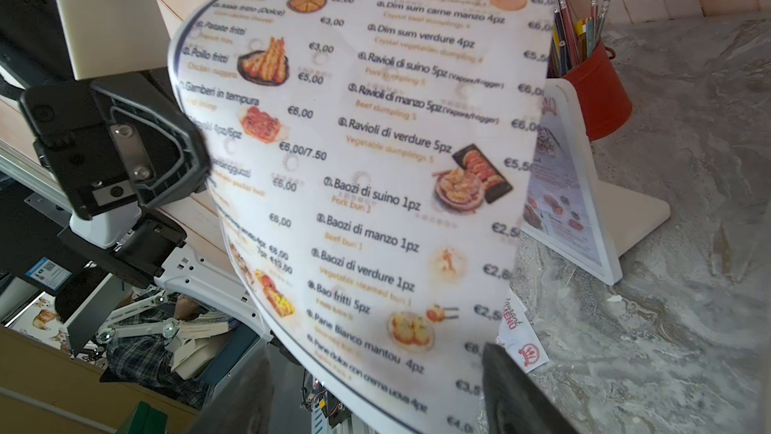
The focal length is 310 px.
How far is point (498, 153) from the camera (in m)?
0.090
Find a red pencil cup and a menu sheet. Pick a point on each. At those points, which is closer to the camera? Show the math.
Red pencil cup: at (605, 104), depth ≈ 43.8 cm
Menu sheet: at (359, 86), depth ≈ 10.3 cm
Comparison: 10.3 < 43.8
Answer: menu sheet
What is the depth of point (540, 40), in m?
0.093
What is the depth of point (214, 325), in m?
0.837
